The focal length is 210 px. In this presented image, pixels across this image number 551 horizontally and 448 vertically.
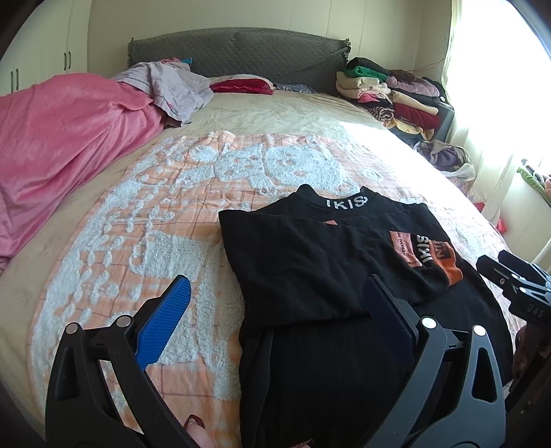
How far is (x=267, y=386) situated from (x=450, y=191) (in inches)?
28.05

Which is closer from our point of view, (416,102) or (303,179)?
(303,179)

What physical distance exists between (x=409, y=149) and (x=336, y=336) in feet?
2.86

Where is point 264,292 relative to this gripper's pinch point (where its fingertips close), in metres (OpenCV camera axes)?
(-0.009, 0.033, 0.059)

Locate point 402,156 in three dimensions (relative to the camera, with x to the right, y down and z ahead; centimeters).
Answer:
(46.3, -23.0, 64.6)

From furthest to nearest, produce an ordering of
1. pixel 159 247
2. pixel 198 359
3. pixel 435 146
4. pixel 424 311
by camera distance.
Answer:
pixel 435 146, pixel 159 247, pixel 424 311, pixel 198 359

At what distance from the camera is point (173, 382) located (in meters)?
0.13

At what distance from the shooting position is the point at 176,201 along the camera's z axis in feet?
1.03

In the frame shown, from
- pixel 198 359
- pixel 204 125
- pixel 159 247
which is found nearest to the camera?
pixel 198 359

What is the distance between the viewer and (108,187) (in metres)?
0.34

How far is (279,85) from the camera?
1.52 meters

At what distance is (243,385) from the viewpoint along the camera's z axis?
13.6 cm

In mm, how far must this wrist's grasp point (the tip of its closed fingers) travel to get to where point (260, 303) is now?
69

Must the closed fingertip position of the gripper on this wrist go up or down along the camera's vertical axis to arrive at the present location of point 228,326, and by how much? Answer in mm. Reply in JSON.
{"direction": "down", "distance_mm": 71}

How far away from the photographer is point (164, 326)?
0.08 meters

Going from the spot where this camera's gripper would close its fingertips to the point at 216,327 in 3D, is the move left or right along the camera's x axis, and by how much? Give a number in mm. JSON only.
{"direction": "left", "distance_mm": 58}

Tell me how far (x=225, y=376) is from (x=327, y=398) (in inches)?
3.60

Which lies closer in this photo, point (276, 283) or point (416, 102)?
point (276, 283)

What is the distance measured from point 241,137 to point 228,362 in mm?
560

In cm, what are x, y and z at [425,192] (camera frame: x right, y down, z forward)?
(39.4, -7.1, 45.4)

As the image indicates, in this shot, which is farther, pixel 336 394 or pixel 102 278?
pixel 102 278

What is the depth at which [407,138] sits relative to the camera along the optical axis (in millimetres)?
1423

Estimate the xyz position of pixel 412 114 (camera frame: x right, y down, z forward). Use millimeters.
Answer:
(1140, -870, 1329)

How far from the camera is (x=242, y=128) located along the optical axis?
2.154ft

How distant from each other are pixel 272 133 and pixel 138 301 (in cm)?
56.8

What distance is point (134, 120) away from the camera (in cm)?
47.6

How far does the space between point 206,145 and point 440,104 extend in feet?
6.71
